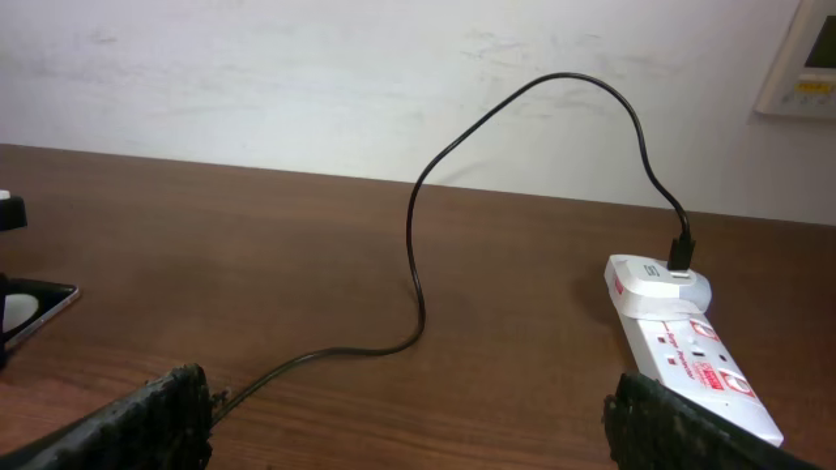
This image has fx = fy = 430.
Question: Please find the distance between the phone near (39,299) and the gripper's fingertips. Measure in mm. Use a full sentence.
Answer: The phone near (39,299) lies roughly 420 millimetres from the fingertips.

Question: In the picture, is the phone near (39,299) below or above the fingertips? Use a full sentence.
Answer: In the picture, the phone near (39,299) is above the fingertips.

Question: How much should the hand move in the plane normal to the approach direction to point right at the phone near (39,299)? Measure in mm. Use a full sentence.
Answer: To center the phone near (39,299) on the tool axis, the gripper moves 325 millimetres to the left and 131 millimetres down.

